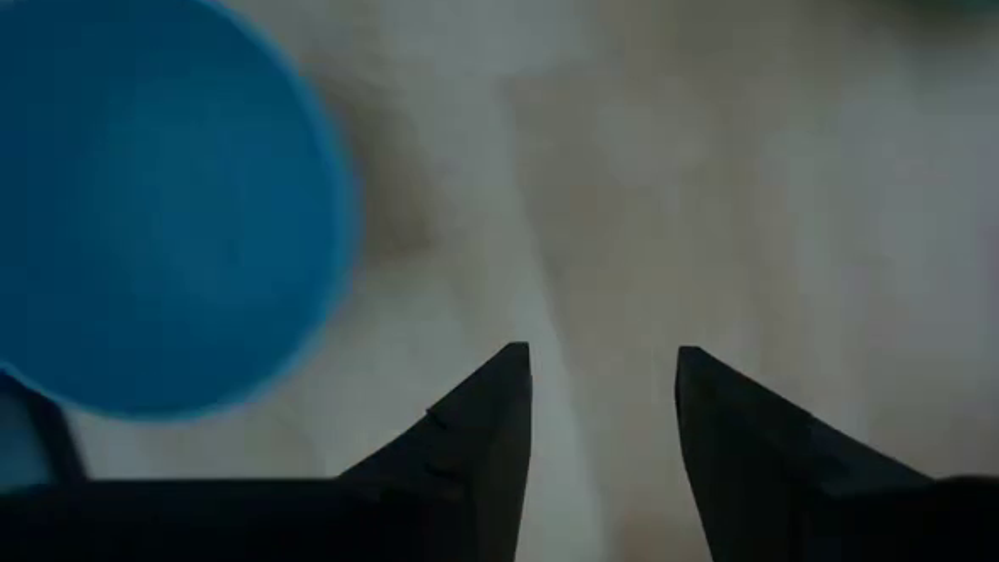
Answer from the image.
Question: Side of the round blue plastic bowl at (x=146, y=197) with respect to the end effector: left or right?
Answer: left

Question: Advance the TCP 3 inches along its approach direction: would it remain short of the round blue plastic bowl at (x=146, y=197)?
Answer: yes

